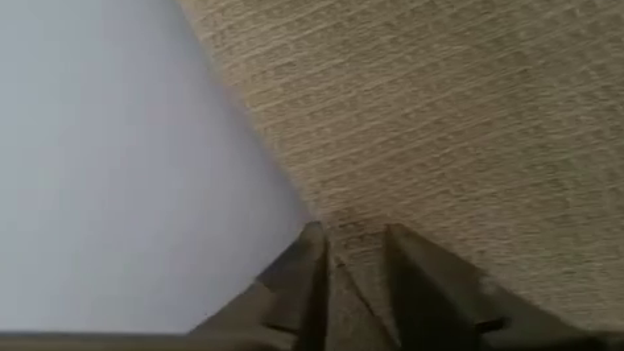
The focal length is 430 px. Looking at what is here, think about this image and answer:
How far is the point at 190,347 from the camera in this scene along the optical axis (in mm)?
35

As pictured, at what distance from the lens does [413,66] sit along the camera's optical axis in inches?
3.92

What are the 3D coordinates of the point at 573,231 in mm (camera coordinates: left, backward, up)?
(-63, -102, -14)

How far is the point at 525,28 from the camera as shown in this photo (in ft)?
0.309

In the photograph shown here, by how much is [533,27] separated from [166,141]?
0.319ft

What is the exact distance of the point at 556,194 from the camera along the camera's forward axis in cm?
10.1

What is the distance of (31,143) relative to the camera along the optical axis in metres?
0.120

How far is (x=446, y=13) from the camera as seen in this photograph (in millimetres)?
96

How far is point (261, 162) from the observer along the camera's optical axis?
0.121 meters

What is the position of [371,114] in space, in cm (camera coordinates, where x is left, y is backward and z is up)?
(-1.4, -10.3, 1.5)

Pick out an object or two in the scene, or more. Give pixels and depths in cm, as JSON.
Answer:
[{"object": "towel", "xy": [471, 133], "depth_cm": 10.1}]

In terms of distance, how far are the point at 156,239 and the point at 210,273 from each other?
0.058 feet

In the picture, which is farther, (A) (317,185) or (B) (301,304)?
(A) (317,185)

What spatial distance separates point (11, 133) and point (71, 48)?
3.0 centimetres

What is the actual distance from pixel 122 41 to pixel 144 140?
0.031 meters

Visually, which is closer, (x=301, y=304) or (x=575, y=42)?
(x=301, y=304)

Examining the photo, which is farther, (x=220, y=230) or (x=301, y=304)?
(x=220, y=230)

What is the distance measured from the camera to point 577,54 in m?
0.094
